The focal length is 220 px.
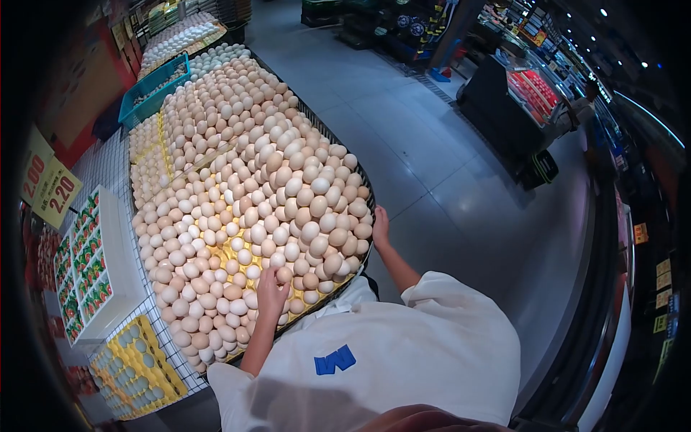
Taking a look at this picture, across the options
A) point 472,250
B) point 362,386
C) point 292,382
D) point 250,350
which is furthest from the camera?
point 472,250

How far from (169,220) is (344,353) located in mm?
619

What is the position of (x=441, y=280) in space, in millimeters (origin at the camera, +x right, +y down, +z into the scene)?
(161, 112, 385)

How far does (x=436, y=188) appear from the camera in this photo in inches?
71.36

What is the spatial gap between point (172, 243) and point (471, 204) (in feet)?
7.397

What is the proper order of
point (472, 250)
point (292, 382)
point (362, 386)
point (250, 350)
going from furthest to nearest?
point (472, 250) > point (250, 350) > point (292, 382) > point (362, 386)

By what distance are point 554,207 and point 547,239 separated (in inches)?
15.67

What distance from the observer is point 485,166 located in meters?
2.015

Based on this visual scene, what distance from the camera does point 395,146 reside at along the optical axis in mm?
1824

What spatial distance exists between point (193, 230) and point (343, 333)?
0.569 m

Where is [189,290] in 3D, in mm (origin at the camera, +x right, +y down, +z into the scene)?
(-443, 185, 440)

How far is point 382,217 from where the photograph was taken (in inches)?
23.92

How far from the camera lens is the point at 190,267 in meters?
0.463

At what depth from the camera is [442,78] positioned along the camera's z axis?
7.913 ft

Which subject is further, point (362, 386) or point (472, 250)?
point (472, 250)

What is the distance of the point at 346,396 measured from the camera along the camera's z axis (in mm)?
175

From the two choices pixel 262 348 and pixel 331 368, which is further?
pixel 262 348

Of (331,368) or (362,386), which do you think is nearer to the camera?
(362,386)

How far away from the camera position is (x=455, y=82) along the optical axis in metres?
2.520

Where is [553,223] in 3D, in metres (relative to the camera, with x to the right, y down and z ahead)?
(2.122, 0.023, 1.657)

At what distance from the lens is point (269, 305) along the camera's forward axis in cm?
43.9

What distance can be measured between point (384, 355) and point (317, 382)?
0.283ft

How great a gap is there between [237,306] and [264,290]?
124 mm
